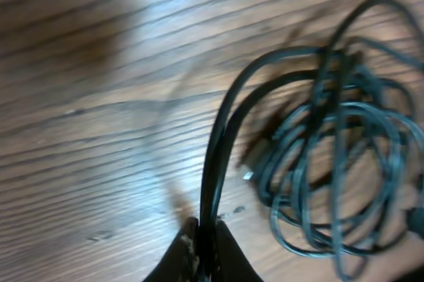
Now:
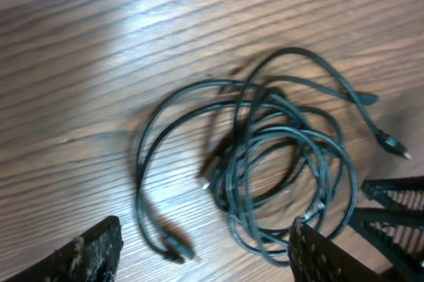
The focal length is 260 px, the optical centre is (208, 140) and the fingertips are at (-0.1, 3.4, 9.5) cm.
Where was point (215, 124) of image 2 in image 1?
[268, 96]
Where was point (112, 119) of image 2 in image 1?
[136, 85]
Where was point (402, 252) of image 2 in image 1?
out of view
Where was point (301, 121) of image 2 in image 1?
[375, 97]
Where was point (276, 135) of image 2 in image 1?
[344, 113]
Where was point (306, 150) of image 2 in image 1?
[375, 132]
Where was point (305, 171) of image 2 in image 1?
[363, 159]
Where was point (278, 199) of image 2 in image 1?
[326, 192]
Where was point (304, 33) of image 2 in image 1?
out of view
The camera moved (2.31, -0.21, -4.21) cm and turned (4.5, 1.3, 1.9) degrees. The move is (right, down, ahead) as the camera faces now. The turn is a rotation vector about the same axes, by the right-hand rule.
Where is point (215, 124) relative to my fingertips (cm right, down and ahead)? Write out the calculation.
Match in image 1: (268, 96)
Lens distortion: small
With the camera's turn undone = (268, 96) rotated by (-4.5, -1.3, -1.9) degrees = (260, 115)
Shift in x = 260 - 215 = 45 px
Pixels from centre = 260 - 208 = 52 px
Depth = (focal length * move right - pixels from centre * move ahead) / shift = (260 * 2.31 - 52 * (-4.21)) / 45 = (600.6 - (-218.92)) / 45 = 819.52 / 45 = 18.2 cm
Right of the camera = (x - centre x) * depth / focal length = (215 - 208) * 18.2 / 260 = 0.5 cm
Down from the camera = (y - centre y) * depth / focal length = (124 - 140) * 18.2 / 260 = -1.1 cm
Offset = (right, down, depth) - fingertips = (0.5, -1.1, 18.2) - (-0.1, 3.4, 9.5) = (0.6, -4.5, 8.7) cm
Between the fingers? no
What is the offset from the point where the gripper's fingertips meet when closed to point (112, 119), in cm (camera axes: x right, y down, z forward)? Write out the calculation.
Match in image 1: (136, 85)
Lens distortion: small
With the camera's turn undone = (136, 85) rotated by (-4.5, -1.3, -1.9) degrees = (129, 108)
Shift in x = 129 - 112 = 17 px
Pixels from centre = 129 - 208 = -79 px
Depth = (focal length * move right - pixels from centre * move ahead) / shift = (260 * 2.31 - (-79) * (-4.21)) / 17 = (600.6 - 332.59) / 17 = 268.01 / 17 = 15.8 cm
Right of the camera = (x - centre x) * depth / focal length = (112 - 208) * 15.8 / 260 = -5.8 cm
Down from the camera = (y - centre y) * depth / focal length = (119 - 140) * 15.8 / 260 = -1.3 cm
Offset = (right, down, depth) - fingertips = (-5.8, -1.3, 15.8) - (-0.1, 3.4, 9.5) = (-5.7, -4.7, 6.3) cm
Between the fingers? no
